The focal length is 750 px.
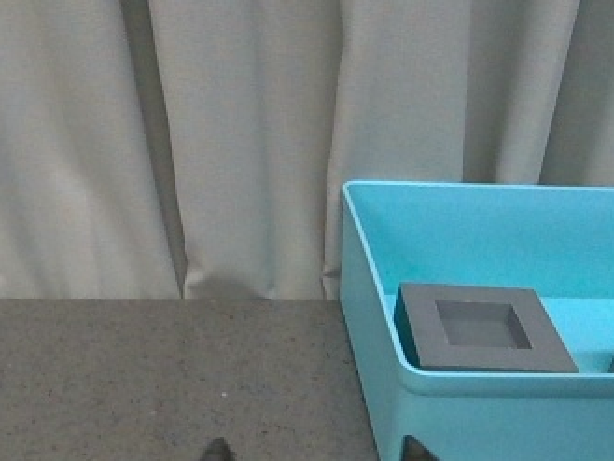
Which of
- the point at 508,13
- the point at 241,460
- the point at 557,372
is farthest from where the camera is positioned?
the point at 508,13

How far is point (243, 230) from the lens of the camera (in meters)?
0.588

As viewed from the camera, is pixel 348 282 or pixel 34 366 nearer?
pixel 34 366

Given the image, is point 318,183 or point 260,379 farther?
point 318,183

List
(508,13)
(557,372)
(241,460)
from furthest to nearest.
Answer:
1. (508,13)
2. (241,460)
3. (557,372)

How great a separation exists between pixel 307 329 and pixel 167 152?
0.177m

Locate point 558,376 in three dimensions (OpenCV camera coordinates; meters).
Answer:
(0.131, 0.076, 0.395)

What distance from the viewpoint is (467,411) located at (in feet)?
1.327

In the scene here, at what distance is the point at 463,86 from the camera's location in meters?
0.573

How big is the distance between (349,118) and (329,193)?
6.5 cm

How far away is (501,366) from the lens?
42.9 centimetres

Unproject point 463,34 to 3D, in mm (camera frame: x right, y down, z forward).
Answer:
(107, -134, 550)

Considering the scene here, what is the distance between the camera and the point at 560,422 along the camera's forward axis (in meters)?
0.416

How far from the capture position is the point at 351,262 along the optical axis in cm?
56.0

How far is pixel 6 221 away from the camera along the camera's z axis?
22.75 inches

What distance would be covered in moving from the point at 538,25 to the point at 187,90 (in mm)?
249

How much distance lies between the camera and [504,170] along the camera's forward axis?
2.031ft

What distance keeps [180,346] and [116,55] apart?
0.217 metres

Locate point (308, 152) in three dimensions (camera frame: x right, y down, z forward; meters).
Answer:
(0.000, -0.060, 0.598)

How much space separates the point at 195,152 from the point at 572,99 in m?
0.300

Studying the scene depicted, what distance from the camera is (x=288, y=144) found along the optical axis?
0.590 metres

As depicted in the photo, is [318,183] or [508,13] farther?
[318,183]

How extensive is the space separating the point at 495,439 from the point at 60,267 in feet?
1.219
